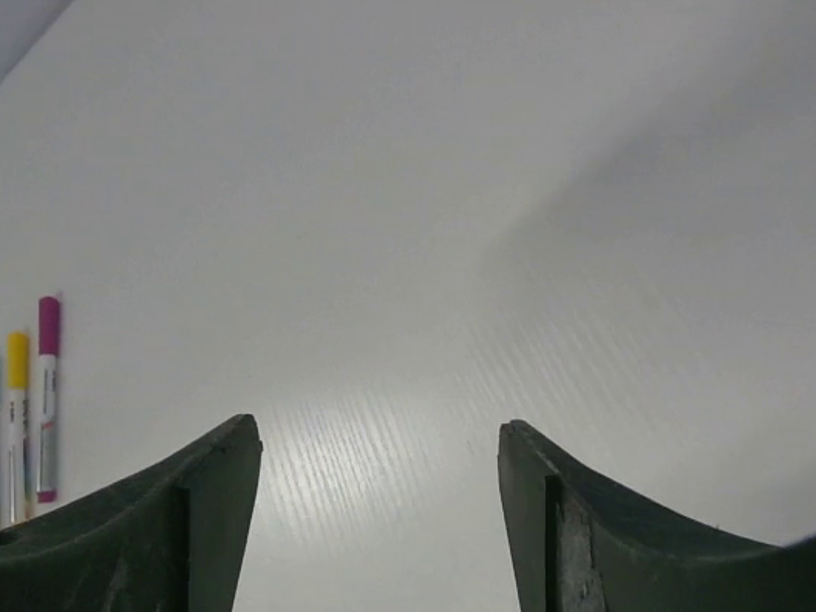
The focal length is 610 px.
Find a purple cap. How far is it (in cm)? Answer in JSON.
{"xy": [48, 308], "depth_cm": 42.1}
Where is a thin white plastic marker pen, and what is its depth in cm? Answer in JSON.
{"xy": [17, 346], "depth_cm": 43.4}
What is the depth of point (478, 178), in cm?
28.5
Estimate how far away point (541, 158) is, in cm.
27.1
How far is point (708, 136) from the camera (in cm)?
23.9
